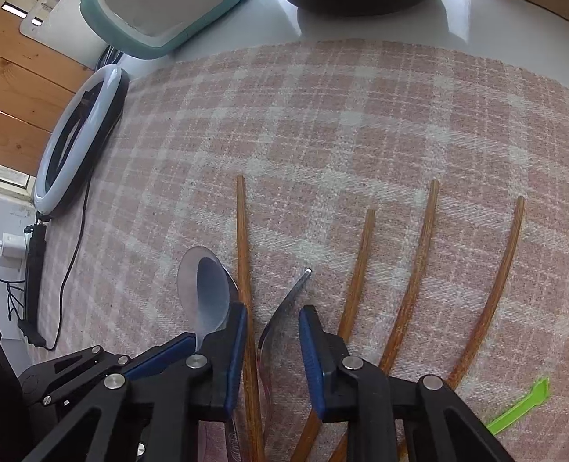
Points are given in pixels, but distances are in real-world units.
| the spot at pixel 192,161 / the spot at pixel 393,293 distance | 15.6 cm |
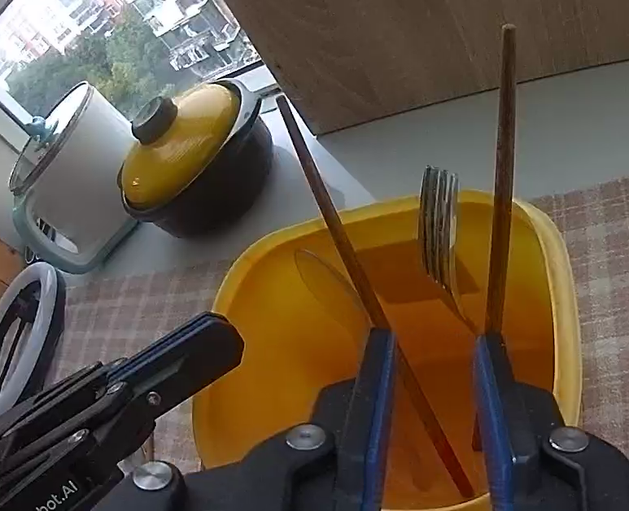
| the spot at pixel 305,318 / the spot at pixel 609,312 distance | 17.0 cm |
